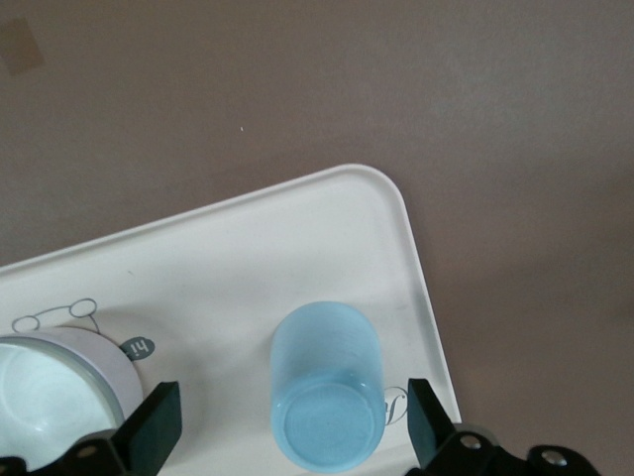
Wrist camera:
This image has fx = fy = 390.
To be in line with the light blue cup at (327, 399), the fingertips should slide 14 millimetres right.
